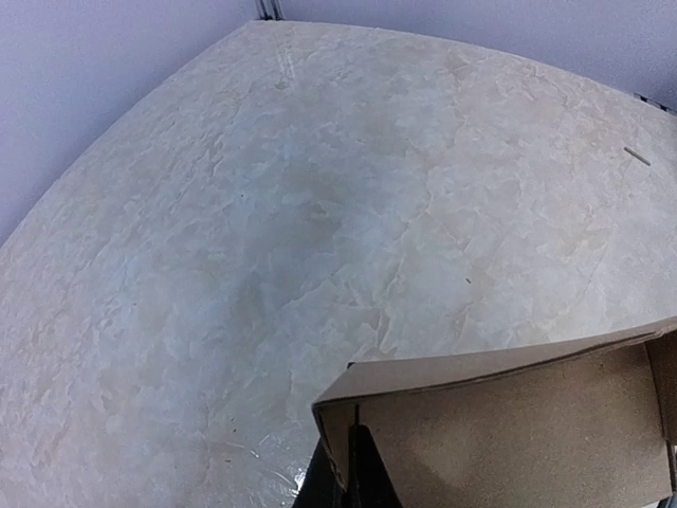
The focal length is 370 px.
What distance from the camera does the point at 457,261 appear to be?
244 millimetres

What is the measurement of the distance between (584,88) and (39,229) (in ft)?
2.197

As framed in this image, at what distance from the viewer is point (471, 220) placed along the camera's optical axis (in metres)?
0.260

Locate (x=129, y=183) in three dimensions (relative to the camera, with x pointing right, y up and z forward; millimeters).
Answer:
(-232, 78, 363)

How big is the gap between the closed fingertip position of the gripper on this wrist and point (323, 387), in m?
0.124

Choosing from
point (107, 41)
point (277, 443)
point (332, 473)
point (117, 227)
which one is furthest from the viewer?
point (107, 41)

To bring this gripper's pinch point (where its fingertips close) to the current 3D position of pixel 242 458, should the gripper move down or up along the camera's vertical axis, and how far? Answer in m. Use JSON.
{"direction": "down", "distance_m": 0.072}

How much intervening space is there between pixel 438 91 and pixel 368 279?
0.228 meters

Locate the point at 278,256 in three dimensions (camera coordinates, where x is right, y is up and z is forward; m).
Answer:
(-0.045, -0.001, 0.272)

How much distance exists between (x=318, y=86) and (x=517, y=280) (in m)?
0.299

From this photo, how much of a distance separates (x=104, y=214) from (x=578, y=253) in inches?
17.29

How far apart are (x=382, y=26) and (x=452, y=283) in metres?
0.485

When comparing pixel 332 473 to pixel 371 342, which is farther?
pixel 371 342

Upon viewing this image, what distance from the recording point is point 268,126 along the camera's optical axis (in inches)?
14.37

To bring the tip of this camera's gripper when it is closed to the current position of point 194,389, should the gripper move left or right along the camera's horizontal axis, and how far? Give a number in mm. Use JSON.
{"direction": "left", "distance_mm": 98}

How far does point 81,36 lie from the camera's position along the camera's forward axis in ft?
1.201

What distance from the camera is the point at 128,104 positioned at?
482 millimetres

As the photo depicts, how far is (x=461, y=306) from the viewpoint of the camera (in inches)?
8.93

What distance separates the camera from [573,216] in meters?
0.245

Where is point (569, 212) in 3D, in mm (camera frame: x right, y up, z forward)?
(176, 32, 248)

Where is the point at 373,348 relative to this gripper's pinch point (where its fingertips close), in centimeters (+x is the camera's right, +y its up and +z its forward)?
(2.0, -0.6, 12.8)

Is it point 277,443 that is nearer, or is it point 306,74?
point 277,443

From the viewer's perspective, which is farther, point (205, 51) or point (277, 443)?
point (205, 51)

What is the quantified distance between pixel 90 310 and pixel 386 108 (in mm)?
337

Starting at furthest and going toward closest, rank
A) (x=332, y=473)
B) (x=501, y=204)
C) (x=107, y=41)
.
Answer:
(x=107, y=41), (x=501, y=204), (x=332, y=473)

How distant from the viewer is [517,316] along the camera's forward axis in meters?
0.215

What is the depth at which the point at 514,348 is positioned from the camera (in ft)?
0.670
